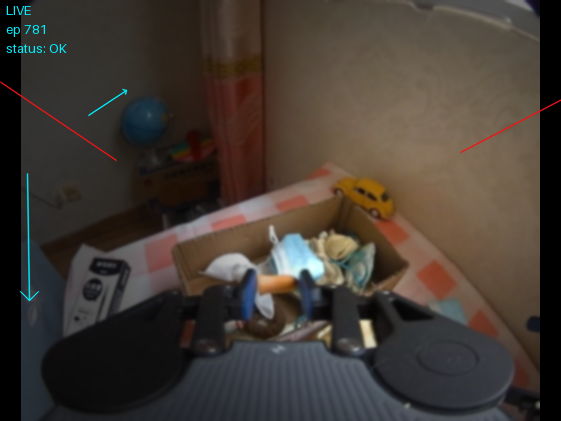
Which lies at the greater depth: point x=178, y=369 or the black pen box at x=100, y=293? The black pen box at x=100, y=293.
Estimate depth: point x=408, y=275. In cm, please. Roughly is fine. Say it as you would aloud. Thirty centimetres.
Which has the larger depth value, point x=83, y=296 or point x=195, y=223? Point x=195, y=223.
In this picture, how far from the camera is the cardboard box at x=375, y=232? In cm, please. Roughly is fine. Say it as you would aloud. Twenty-eight centimetres.
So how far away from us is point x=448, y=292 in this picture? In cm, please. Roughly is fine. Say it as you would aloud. Twenty-seven centimetres.
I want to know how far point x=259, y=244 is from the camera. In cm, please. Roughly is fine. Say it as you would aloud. Thirty centimetres.
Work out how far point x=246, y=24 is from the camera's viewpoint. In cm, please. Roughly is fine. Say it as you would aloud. Fifty-two centimetres.
